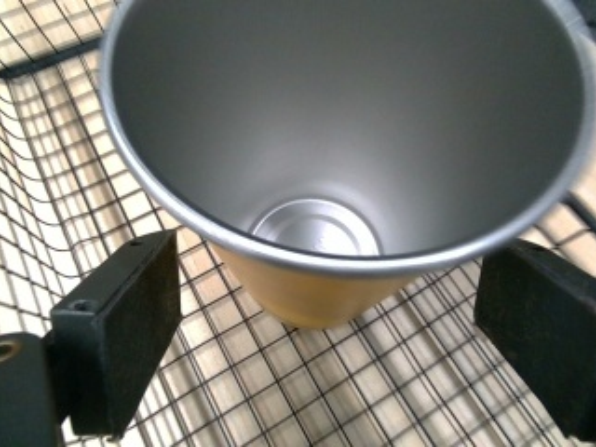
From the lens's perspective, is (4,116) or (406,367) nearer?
(406,367)

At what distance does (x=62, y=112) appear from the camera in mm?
203

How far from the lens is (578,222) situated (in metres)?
0.192

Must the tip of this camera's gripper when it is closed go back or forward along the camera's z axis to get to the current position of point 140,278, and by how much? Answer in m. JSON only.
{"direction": "back", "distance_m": 0.043}

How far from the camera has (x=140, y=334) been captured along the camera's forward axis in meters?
0.070

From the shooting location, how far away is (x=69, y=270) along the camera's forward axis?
0.564 feet

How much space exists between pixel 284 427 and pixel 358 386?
0.107 ft

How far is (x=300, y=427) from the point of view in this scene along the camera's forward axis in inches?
5.99

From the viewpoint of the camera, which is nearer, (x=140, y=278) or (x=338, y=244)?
(x=140, y=278)

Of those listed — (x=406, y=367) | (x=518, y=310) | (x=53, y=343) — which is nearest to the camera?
(x=53, y=343)

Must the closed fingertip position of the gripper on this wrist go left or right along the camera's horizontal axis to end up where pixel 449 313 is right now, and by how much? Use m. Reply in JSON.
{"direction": "right", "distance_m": 0.058}

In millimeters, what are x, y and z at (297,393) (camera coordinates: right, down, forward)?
(0, 66, 157)

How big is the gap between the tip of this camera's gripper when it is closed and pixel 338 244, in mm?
58

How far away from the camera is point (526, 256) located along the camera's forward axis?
83 mm

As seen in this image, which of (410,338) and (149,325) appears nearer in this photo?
(149,325)

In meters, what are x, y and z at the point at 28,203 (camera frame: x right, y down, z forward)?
(-0.124, -0.009, 0.182)

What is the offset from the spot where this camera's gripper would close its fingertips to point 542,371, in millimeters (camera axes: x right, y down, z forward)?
(40, 20, -35)

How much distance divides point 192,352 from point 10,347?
11.2 centimetres

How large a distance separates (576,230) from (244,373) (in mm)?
164

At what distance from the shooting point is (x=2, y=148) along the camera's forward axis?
0.194 metres

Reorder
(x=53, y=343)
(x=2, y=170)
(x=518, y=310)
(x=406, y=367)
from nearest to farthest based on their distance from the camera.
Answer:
(x=53, y=343) < (x=518, y=310) < (x=406, y=367) < (x=2, y=170)

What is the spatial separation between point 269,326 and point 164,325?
89 mm

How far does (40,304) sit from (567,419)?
7.15 inches

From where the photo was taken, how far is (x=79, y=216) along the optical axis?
0.595 ft

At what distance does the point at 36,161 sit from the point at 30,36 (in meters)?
0.085

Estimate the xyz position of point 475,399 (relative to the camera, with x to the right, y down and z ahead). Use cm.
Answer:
(7.0, 6.9, 16.0)

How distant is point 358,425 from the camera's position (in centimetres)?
15.3
